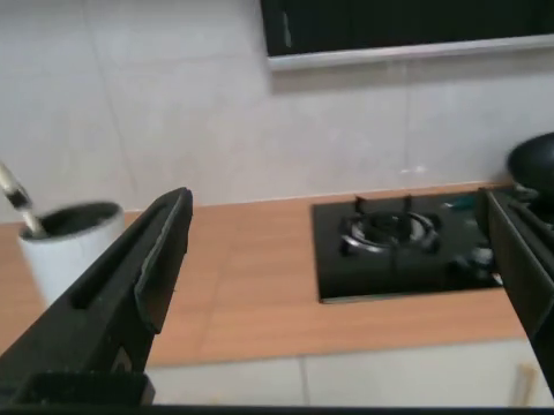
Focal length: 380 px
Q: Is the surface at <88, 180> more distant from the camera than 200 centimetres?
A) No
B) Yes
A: A
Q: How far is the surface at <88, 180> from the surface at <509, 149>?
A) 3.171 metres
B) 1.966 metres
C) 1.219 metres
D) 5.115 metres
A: C
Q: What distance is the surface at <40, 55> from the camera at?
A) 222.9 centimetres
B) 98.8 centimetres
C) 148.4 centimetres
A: B
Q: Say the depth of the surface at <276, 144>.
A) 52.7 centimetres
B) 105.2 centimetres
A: B
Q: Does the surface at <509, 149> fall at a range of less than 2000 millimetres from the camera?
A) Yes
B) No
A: A
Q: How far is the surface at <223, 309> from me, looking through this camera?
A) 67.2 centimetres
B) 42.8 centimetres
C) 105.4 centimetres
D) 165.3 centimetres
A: A
